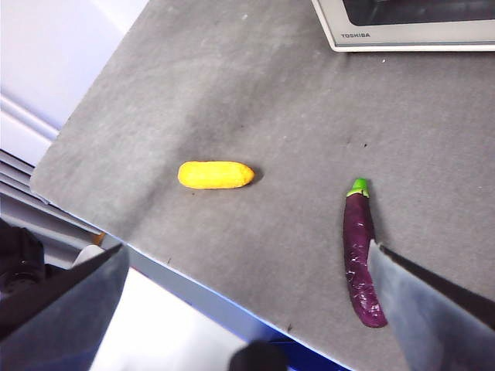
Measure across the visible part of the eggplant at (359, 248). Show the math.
Physical size ≈ 15.2 cm
Endpoints: (351, 189), (370, 326)
Size in pixels = √((370 - 351)² + (326 - 189)²) = 138 px
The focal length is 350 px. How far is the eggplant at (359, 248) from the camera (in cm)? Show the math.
Depth = focal length × physical size / size in pixels = 350 × 15.2 / 138 = 38.6 cm
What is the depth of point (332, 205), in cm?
44.1
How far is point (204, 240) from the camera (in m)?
0.513
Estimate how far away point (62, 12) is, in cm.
128.6
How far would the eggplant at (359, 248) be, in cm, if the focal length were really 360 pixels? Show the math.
Depth = focal length × physical size / size in pixels = 360 × 15.2 / 138 = 39.7 cm
